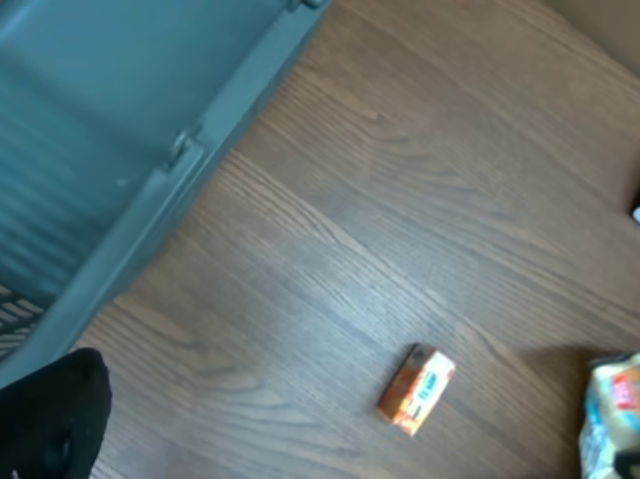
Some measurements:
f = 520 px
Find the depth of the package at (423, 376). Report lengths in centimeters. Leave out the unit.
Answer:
46.8
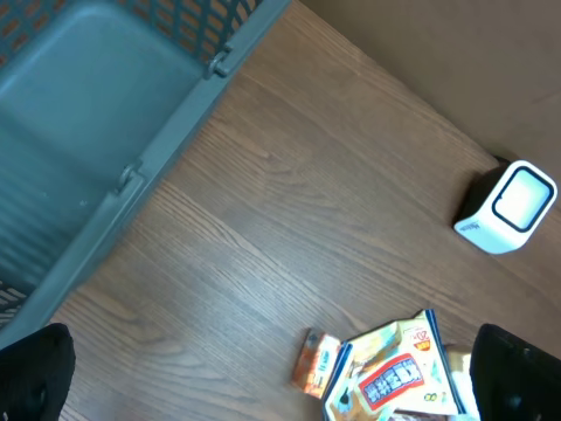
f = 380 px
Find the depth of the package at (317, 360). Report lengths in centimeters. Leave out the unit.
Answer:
46.8
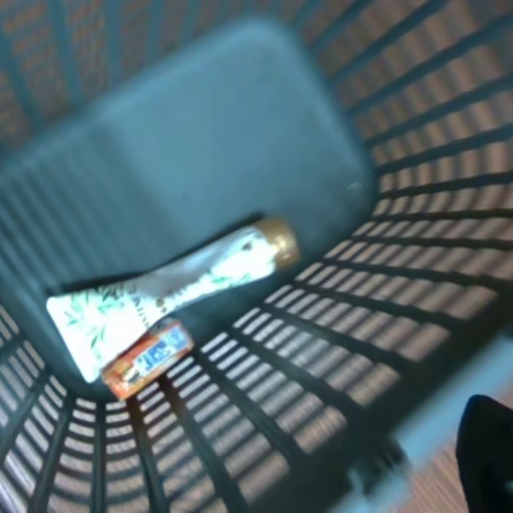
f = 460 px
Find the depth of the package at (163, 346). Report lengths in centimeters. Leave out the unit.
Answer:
37.1
